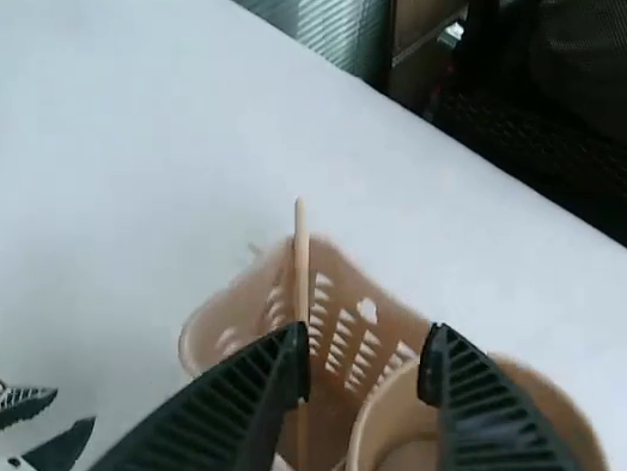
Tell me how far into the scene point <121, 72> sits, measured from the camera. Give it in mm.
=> roughly 465 millimeters
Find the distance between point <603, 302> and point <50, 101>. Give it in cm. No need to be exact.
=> roughly 45 centimeters
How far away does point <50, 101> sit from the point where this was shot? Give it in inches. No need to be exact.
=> roughly 18 inches
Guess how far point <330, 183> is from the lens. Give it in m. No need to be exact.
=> roughly 0.42 meters
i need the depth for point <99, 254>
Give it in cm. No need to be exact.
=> roughly 38 centimeters
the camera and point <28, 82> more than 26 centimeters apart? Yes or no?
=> yes
